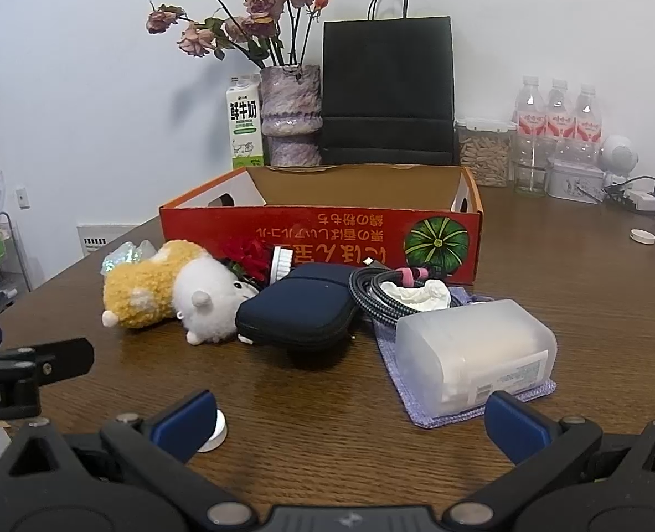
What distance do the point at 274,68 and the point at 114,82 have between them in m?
0.63

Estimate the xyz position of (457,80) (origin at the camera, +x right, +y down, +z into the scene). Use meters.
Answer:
(0.266, -0.394, 0.775)

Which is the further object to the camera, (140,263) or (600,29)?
(600,29)

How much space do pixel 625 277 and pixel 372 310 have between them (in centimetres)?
31.5

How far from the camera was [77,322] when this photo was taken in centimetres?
35.7

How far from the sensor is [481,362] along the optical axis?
0.21 m

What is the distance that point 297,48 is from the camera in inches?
31.10

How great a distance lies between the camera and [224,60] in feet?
3.03

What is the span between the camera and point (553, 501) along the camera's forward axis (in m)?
0.05

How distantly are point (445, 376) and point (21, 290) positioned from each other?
204.0cm

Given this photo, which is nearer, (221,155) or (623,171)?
(623,171)

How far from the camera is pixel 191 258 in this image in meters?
0.34

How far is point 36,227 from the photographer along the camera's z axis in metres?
1.42

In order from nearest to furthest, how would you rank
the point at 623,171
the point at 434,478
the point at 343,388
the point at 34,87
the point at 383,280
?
the point at 434,478 → the point at 343,388 → the point at 383,280 → the point at 623,171 → the point at 34,87

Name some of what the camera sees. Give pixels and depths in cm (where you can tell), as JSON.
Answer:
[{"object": "table", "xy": [601, 339], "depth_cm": 27.7}, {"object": "small white cap", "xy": [216, 432]}]

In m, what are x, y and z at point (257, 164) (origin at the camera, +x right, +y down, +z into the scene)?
(-0.157, -0.228, 0.897)

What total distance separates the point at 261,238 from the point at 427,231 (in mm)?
160

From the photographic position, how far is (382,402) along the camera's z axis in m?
0.24
